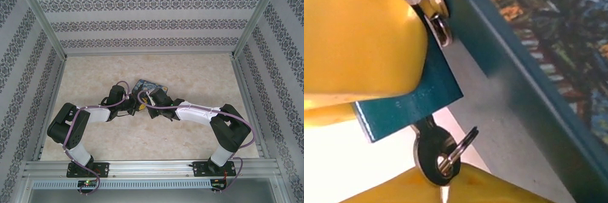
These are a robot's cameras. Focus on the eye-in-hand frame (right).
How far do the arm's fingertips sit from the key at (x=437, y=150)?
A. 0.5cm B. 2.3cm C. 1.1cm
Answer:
B
